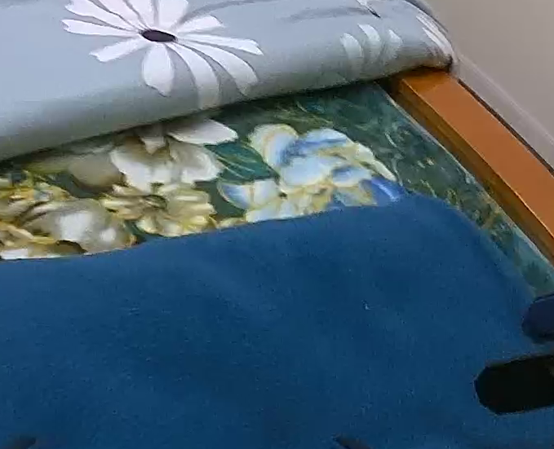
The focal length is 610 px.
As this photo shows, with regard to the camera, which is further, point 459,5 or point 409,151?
point 459,5

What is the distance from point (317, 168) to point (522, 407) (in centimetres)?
47.4

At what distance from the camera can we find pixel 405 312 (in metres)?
0.244

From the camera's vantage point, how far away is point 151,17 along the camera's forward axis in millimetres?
677

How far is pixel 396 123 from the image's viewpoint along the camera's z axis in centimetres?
75.1

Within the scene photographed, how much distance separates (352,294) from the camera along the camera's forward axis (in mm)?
240

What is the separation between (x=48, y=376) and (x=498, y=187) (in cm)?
64.7

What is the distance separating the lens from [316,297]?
9.13 inches

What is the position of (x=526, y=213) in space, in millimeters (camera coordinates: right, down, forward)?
(297, -20, 687)

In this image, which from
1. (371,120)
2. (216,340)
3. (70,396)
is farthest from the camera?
(371,120)

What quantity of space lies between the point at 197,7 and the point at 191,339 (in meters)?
0.609

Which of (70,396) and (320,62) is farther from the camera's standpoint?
(320,62)

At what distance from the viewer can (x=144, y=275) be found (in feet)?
0.684

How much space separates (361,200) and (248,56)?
0.653ft

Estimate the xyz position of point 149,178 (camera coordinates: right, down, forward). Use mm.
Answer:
(-120, -45, 573)

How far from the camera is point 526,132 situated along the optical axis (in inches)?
70.97

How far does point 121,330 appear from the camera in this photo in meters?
0.188

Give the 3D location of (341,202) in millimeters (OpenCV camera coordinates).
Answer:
(65, -23, 614)

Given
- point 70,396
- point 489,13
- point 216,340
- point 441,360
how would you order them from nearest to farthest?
1. point 70,396
2. point 216,340
3. point 441,360
4. point 489,13

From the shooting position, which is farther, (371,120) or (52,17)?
(371,120)

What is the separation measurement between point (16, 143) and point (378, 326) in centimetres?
42.1

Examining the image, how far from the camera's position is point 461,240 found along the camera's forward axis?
285 millimetres

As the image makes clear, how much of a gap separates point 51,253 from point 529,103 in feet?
5.493
